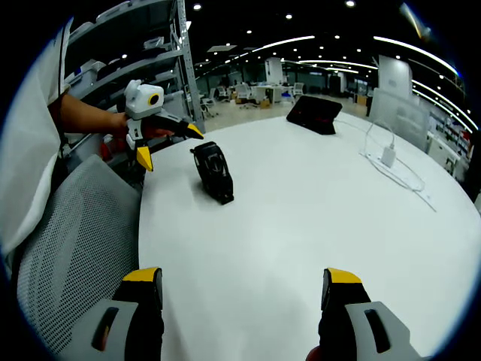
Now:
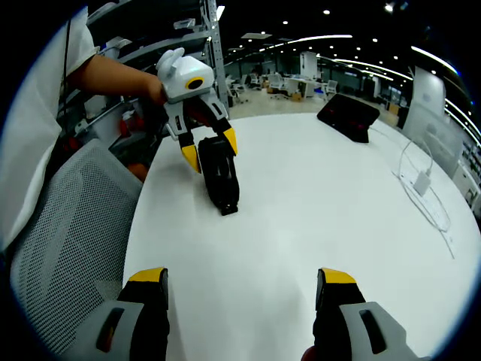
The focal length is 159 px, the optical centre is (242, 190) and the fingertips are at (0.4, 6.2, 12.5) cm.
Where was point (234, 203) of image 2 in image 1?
[230, 192]
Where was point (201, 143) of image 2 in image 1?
[195, 148]
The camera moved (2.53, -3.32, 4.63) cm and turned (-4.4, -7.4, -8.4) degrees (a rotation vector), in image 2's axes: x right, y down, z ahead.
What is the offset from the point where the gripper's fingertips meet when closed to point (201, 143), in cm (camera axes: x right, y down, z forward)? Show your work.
Match in image 1: (195, 148)
Lens distortion: small
Without the rotation = (195, 148) rotated by (4.4, 7.4, 8.4) degrees = (223, 131)
Disparity in x = 223 − 201 = 22 px
Pixels from centre = 223 − 242 = -19 px
Depth = (focal length × move right − pixels from centre × move ahead) ÷ disparity = (159 × 2.53 − (-19) × 4.63) ÷ 22 = (402.27 − (-87.97)) ÷ 22 = 490.24 ÷ 22 = 22.3 cm
Right of the camera ≈ -6.2 cm
Down from the camera ≈ -7.0 cm
From the fingertips = (right, down, depth) − fingertips = (-6.2, -7.0, 22.3) − (0.4, 6.2, 12.5) = (-6.6, -13.2, 9.8) cm
Is that point where the fingertips would close? no
